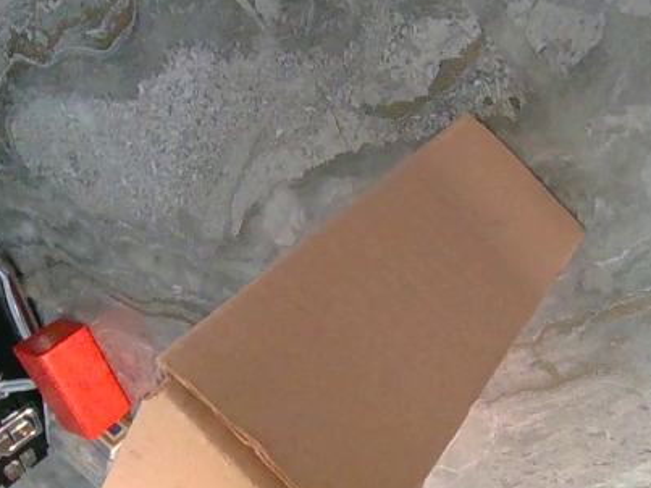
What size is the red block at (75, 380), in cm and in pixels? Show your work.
Real size ≈ 6.6 cm
Endpoints: (43, 327), (106, 429)
Size in the image = sqrt((106 - 43)^2 + (429 - 327)^2) = 120 px
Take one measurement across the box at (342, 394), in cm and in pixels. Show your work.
Real size ≈ 4.0 cm
Endpoints: (216, 312), (438, 456)
Size in the image = sqrt((438 - 216)^2 + (456 - 312)^2) = 265 px
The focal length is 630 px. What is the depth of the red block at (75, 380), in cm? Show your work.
Distance from the camera = focal length * real size / size in the image = 630 * 6.6 / 120 = 34.6 cm
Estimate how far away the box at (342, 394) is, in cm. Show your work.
Distance from the camera = focal length * real size / size in the image = 630 * 4.0 / 265 = 9.5 cm
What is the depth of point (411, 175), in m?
0.127
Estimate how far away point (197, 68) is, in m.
0.191
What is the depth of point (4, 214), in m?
0.317
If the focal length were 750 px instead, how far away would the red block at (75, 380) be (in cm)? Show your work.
Distance from the camera = focal length * real size / size in the image = 750 * 6.6 / 120 = 41.2 cm
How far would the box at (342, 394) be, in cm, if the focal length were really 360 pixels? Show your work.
Distance from the camera = focal length * real size / size in the image = 360 * 4.0 / 265 = 5.4 cm
